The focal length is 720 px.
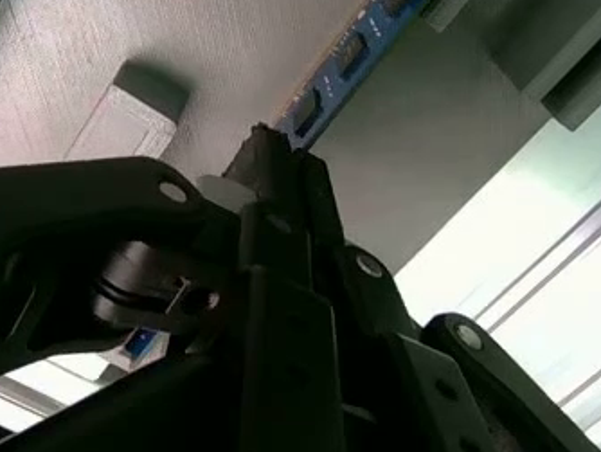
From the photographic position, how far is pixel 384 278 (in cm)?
13.1

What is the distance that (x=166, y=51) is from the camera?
159 millimetres

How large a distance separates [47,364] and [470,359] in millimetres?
147

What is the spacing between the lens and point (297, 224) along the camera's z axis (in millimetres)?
128

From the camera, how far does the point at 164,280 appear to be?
0.111m

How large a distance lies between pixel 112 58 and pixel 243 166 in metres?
0.041

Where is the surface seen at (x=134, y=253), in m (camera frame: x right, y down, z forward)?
(-0.025, 0.004, 0.107)

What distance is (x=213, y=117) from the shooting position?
169mm

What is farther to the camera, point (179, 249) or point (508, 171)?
point (508, 171)

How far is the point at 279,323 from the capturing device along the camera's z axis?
94mm

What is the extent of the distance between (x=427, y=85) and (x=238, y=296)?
87 mm

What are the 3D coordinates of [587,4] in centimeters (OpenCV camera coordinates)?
(5.4, -4.2, 14.0)

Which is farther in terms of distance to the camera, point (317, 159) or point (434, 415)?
point (317, 159)

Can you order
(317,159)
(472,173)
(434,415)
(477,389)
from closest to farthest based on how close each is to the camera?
(434,415) < (477,389) < (317,159) < (472,173)

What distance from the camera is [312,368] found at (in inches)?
3.54

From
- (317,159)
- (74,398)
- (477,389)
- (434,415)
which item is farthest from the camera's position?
(74,398)

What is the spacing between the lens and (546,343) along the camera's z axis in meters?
0.219

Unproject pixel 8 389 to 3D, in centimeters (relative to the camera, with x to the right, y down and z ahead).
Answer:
(-9.5, 5.3, 22.3)

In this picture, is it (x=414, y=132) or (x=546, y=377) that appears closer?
(x=414, y=132)

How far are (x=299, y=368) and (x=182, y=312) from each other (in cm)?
3.1

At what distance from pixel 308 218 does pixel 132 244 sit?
0.133ft

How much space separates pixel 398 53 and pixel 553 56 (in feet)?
0.114

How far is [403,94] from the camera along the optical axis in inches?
6.63
